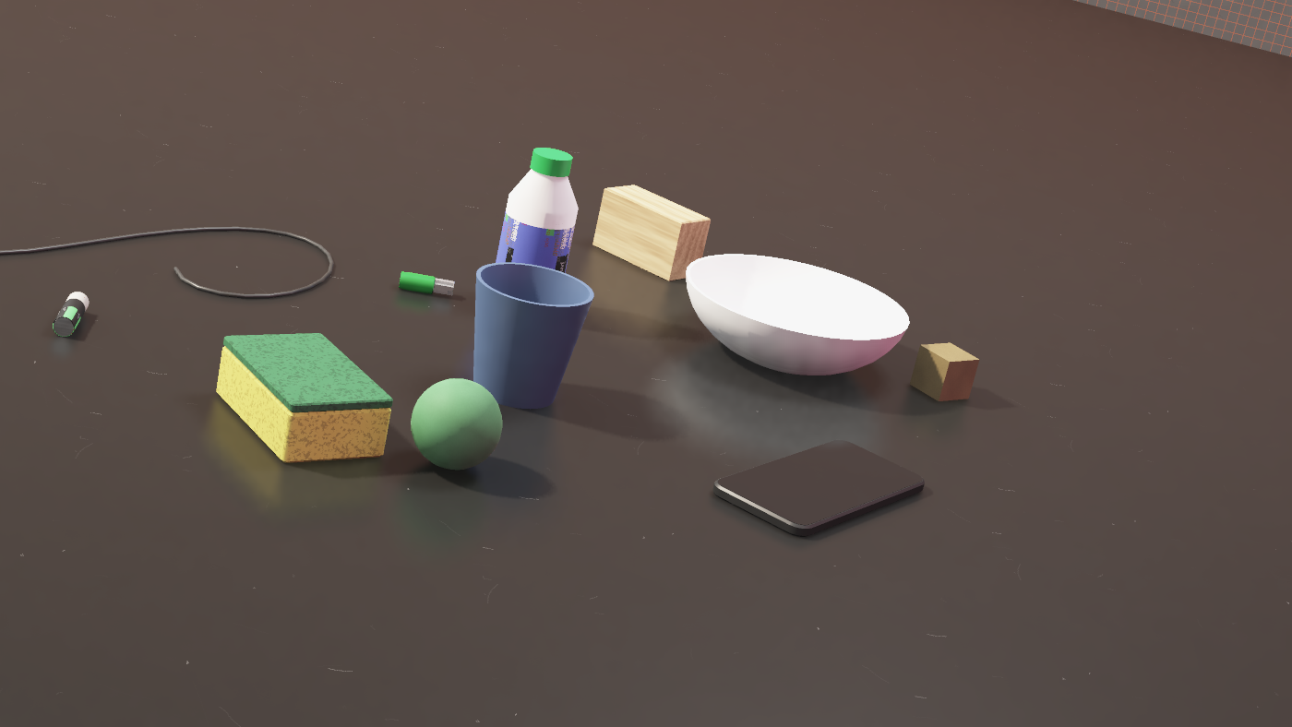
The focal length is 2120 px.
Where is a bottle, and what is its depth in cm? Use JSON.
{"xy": [541, 214], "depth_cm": 157.1}
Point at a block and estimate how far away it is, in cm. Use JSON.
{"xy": [650, 232], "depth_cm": 176.4}
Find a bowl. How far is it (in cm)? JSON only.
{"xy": [795, 309], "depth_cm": 170.3}
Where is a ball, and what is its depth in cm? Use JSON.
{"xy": [456, 423], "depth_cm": 128.6}
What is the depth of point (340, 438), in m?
1.290
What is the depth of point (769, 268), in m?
1.708
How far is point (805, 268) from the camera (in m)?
1.710
